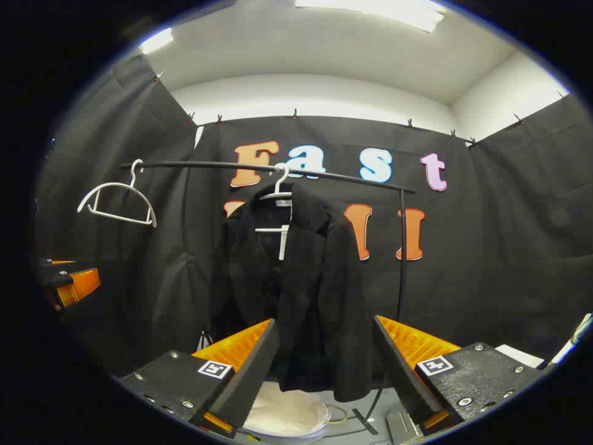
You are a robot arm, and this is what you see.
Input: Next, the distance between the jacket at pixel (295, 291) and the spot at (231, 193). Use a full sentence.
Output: The straight-line distance between the jacket at pixel (295, 291) and the spot at (231, 193) is 85.3 cm.
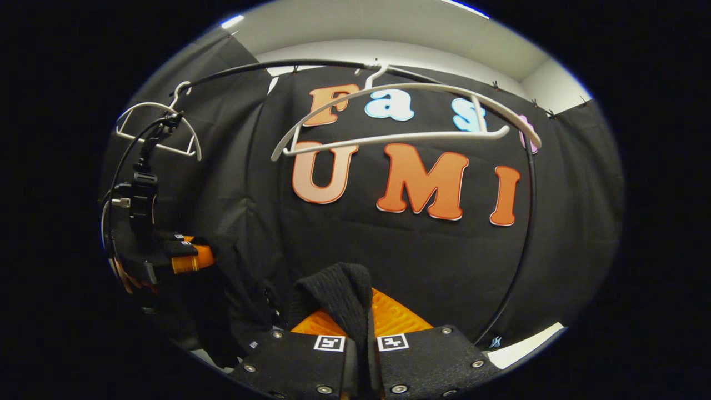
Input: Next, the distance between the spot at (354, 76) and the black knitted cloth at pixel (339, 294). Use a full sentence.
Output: The straight-line distance between the spot at (354, 76) and the black knitted cloth at pixel (339, 294) is 109.3 cm.
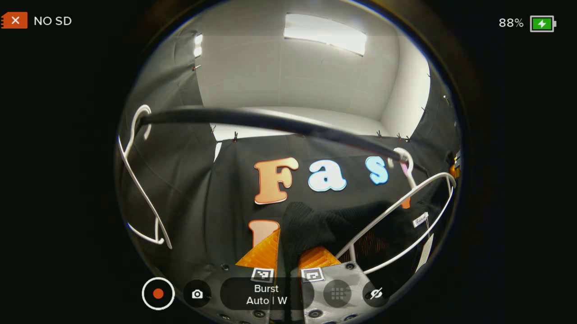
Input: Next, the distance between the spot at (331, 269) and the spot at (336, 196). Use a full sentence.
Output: The straight-line distance between the spot at (331, 269) and the spot at (336, 196) is 68.8 cm.
